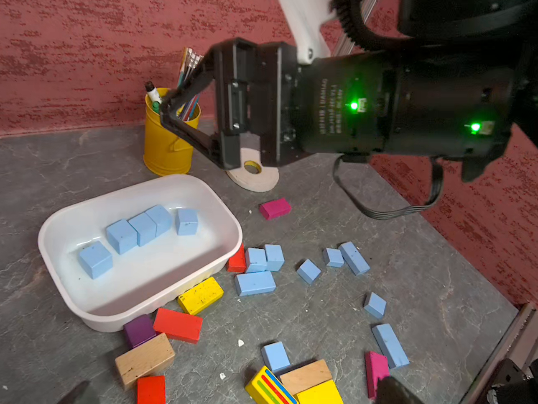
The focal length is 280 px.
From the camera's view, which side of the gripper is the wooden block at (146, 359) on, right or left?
left

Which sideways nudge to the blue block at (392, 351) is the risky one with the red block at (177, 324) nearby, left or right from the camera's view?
left

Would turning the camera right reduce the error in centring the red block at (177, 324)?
no

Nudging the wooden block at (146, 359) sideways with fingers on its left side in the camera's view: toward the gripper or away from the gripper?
toward the gripper

